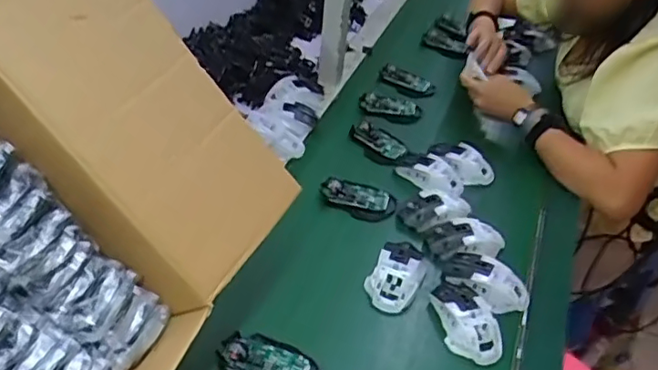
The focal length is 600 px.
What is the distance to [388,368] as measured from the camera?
71.4 centimetres

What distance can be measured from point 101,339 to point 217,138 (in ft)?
0.738

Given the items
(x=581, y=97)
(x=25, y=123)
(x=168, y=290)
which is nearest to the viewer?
(x=25, y=123)

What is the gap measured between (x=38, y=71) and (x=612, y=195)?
2.711ft

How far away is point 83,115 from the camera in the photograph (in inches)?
20.98

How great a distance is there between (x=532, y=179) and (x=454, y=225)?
258 mm

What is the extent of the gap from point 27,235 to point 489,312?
51.6cm

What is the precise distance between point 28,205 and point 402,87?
789 millimetres

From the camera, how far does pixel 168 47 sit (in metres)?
0.609

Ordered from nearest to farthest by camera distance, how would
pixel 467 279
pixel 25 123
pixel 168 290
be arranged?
pixel 25 123 → pixel 168 290 → pixel 467 279

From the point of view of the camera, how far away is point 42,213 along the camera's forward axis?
527mm

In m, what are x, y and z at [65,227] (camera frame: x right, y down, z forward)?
(-0.227, 0.037, 0.521)

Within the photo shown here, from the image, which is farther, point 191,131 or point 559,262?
point 559,262

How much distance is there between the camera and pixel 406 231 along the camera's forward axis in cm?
86.7

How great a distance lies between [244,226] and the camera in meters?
0.619

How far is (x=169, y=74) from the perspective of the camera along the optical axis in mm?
608

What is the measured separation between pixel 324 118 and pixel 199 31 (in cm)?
35.0

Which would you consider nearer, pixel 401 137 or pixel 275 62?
pixel 401 137

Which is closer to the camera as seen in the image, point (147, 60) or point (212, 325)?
point (147, 60)

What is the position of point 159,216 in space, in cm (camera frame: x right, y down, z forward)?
(-15.8, 2.9, 56.4)

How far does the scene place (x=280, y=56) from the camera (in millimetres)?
1235

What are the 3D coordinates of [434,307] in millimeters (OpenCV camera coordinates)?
(132, 154, 758)

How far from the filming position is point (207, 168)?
2.006 feet
